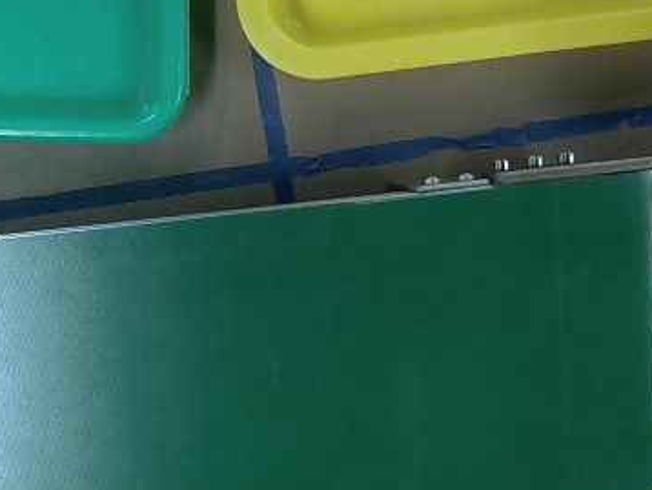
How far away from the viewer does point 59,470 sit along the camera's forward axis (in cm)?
37.2

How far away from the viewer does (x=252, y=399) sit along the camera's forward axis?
1.221 feet

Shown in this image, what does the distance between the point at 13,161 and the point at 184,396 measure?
15.2cm

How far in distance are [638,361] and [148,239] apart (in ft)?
0.728

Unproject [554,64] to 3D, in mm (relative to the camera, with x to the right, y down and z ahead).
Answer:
(113, -89, 431)

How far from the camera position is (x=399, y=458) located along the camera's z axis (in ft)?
1.242

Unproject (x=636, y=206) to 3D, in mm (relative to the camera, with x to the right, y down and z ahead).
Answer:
(133, -16, 369)

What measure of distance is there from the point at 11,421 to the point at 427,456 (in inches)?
7.34

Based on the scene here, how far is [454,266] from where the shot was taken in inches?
14.52

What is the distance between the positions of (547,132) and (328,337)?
0.161 metres

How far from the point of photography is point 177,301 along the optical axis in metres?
0.365

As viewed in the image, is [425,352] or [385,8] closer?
[425,352]

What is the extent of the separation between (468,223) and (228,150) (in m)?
0.131

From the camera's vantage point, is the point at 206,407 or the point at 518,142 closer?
the point at 206,407

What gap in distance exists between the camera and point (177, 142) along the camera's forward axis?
0.426 meters

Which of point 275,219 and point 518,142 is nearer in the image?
point 275,219

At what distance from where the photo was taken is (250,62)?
42.3 cm

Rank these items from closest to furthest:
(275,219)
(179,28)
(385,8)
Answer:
(275,219)
(179,28)
(385,8)

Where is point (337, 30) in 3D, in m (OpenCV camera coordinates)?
(0.006, -0.104, 0.420)

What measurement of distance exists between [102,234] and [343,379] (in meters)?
0.122

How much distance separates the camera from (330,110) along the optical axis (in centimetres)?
42.8

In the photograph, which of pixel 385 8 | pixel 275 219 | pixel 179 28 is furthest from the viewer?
pixel 385 8

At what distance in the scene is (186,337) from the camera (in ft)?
1.204
